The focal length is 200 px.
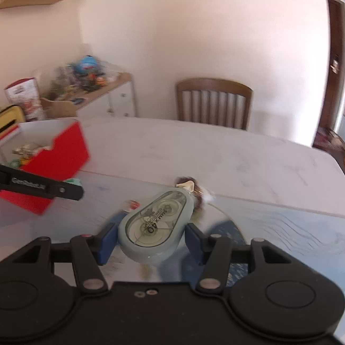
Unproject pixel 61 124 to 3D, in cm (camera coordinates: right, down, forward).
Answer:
(-27.2, -12.3, 42.8)

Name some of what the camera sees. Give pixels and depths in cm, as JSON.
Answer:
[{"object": "pale grey correction tape dispenser", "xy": [156, 224], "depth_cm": 13.4}]

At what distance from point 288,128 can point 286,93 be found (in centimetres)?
23.7

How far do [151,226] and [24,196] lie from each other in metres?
0.30

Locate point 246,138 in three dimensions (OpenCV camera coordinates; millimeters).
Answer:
(210, -98, 530)

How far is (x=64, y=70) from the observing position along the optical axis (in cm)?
90.5

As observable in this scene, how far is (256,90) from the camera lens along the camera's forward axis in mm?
1064

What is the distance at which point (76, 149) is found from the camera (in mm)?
416

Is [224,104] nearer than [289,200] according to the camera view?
No

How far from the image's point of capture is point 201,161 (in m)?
0.45

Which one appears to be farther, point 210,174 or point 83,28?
point 83,28

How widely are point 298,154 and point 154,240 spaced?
51.1 centimetres

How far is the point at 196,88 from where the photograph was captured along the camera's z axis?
1.07m

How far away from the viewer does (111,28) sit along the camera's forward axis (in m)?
1.00

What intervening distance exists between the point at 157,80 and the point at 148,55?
0.577ft

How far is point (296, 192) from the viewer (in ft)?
1.17

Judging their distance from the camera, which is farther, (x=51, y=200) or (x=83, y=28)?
(x=83, y=28)

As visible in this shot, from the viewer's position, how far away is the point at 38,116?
0.68 m
